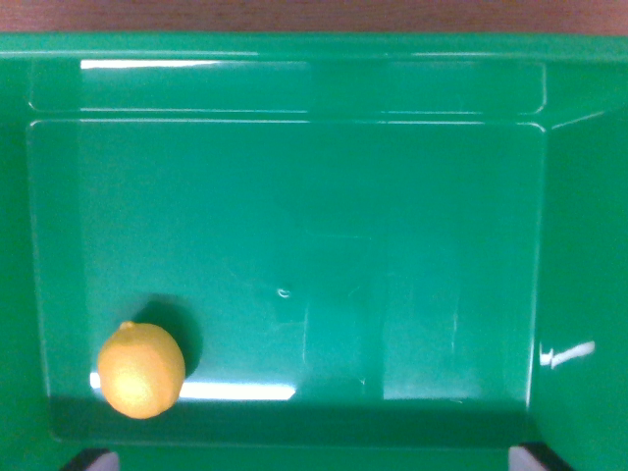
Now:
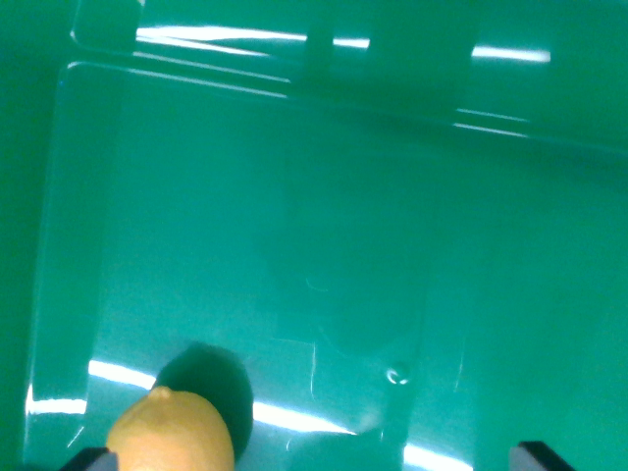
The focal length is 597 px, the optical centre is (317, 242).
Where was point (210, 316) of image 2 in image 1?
[155, 274]
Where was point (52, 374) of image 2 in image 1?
[57, 331]
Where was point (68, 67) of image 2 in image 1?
[31, 124]
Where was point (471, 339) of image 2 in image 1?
[328, 259]
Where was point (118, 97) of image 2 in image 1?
[67, 139]
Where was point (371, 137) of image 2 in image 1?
[237, 138]
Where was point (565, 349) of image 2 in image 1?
[388, 255]
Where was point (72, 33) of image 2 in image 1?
[30, 104]
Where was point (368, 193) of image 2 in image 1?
[243, 175]
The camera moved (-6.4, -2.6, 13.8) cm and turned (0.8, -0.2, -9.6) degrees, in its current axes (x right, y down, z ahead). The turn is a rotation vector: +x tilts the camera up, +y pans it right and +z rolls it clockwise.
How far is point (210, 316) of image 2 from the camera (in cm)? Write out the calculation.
Same point in image 1: (155, 274)
Lens distortion: small
Without the rotation = (155, 274) rotated by (-0.8, 0.2, 9.6) degrees = (153, 255)
Parallax in y = 255 − 316 = -61 px
Pixels from centre = 255 − 242 = 13 px
Depth = (focal length × move down − pixels from centre × move ahead) ÷ parallax = (597 × (-2.6) − 13 × 13.8) ÷ (-61) = (-1552.2 − 179.4) ÷ (-61) = -1731.6 ÷ (-61) = 28.4 cm
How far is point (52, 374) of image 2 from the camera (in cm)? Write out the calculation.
Same point in image 1: (57, 331)
Lens distortion: small
Without the rotation = (57, 331) rotated by (-0.8, 0.2, 9.6) degrees = (47, 295)
Parallax in y = 295 − 374 = -79 px
Pixels from centre = 295 − 242 = 53 px
Depth = (focal length × move down − pixels from centre × move ahead) ÷ parallax = (597 × (-2.6) − 53 × 13.8) ÷ (-79) = (-1552.2 − 731.4) ÷ (-79) = -2283.6 ÷ (-79) = 28.9 cm
